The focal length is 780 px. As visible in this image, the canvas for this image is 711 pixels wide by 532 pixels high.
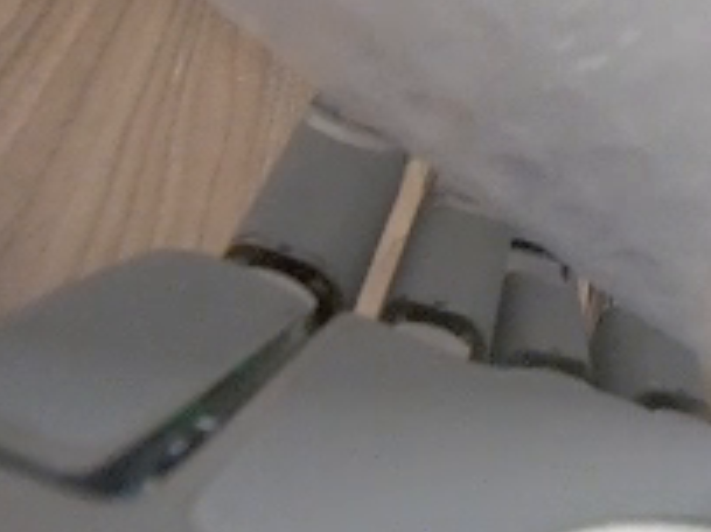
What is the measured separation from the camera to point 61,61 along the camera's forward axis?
0.252m

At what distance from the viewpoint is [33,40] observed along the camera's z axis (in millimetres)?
248

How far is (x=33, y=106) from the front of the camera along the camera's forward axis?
0.236 meters

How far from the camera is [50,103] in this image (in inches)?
9.48
